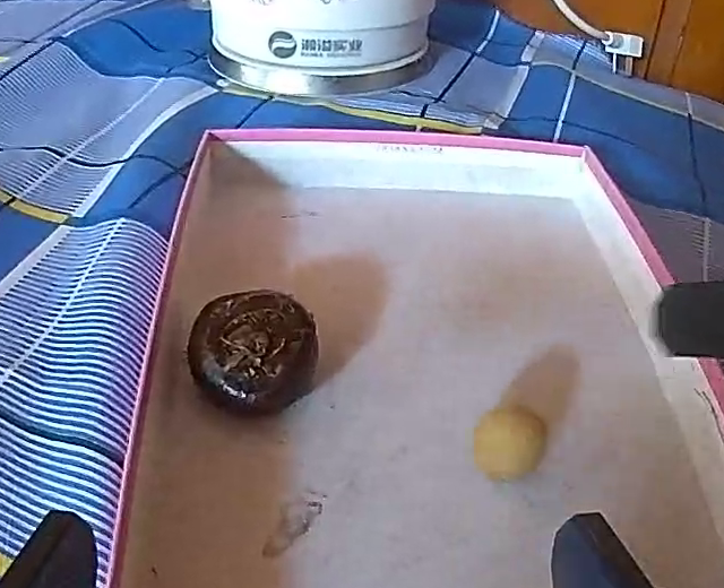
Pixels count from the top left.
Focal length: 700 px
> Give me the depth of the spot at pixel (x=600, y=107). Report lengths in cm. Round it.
Its depth is about 44 centimeters.
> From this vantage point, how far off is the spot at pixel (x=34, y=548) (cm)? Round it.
It's roughly 9 centimeters from the lens.
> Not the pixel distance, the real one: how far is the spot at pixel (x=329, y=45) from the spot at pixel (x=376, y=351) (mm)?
Roughly 232 millimeters.
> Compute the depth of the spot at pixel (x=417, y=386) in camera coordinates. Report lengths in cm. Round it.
24 centimeters.
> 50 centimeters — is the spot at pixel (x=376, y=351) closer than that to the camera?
Yes
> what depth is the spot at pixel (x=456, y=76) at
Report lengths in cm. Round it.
Somewhere near 47 centimeters.
